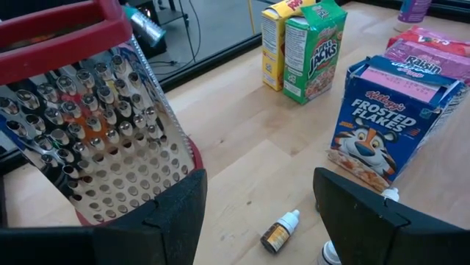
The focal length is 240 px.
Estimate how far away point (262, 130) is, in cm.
33.9
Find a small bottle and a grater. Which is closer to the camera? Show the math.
Small bottle: at (276, 235), depth ~ 21.8 cm
Grater: at (87, 113), depth ~ 17.8 cm
Comparison: 17.8 < 21.8
Answer: grater
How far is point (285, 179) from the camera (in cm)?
27.9
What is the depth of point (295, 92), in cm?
36.2
